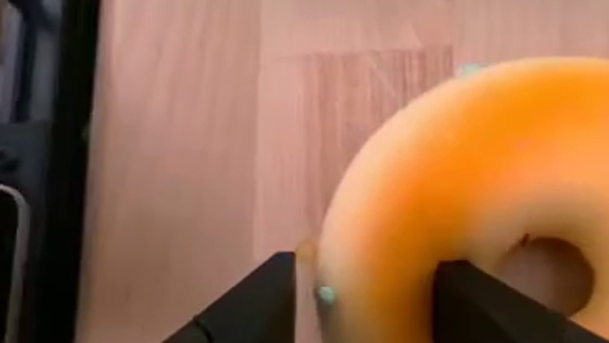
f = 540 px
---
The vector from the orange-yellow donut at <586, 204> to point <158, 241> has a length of 9.6 cm.
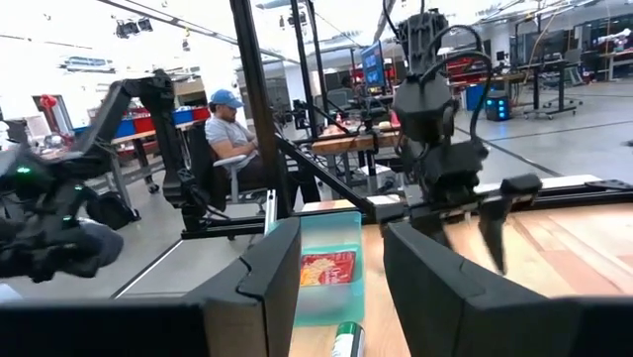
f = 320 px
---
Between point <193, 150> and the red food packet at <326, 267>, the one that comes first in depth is the red food packet at <326, 267>.
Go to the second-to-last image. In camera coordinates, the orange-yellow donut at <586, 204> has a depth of 9.0 cm.
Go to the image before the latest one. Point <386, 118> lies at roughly 12.4 cm from the camera.
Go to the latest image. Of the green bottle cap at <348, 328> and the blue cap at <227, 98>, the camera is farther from the blue cap.
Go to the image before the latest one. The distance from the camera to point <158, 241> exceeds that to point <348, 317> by 3.8 cm.
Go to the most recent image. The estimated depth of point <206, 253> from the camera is 272.0 cm.
